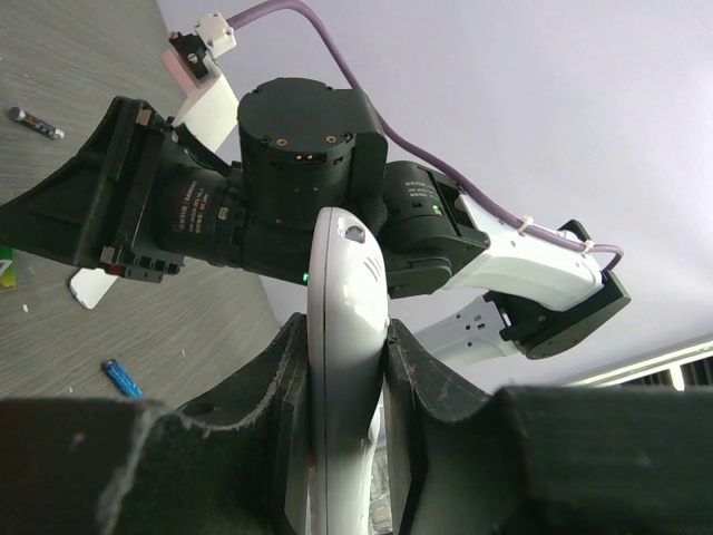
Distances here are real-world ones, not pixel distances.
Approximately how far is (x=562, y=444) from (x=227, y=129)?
0.315m

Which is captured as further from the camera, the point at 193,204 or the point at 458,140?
the point at 458,140

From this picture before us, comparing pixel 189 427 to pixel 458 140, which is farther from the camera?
pixel 458 140

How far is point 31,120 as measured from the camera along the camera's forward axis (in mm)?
333

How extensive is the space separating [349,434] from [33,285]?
0.289m

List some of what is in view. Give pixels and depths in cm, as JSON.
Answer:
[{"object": "remote control", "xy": [349, 368], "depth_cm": 10.4}]

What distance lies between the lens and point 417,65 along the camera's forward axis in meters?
0.773

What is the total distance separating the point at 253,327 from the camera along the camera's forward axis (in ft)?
2.251

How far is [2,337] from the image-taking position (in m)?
0.259

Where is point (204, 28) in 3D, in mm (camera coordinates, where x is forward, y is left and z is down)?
(269, 95, -150)

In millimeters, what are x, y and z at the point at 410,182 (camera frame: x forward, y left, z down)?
(276, -34, -55)

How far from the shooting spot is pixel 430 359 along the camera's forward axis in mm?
101

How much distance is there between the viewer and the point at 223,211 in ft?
0.811

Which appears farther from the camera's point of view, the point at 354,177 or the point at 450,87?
the point at 450,87

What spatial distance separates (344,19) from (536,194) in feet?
1.530

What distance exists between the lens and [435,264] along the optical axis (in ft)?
0.854

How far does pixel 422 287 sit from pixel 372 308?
17.4cm

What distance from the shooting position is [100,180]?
23.7cm
